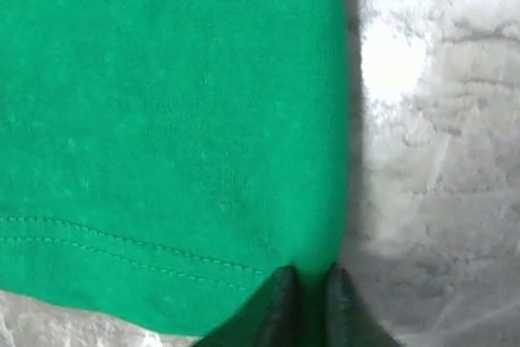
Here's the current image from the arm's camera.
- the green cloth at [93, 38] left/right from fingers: Left by 5.3 cm
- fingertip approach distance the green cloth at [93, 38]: 4.2 cm
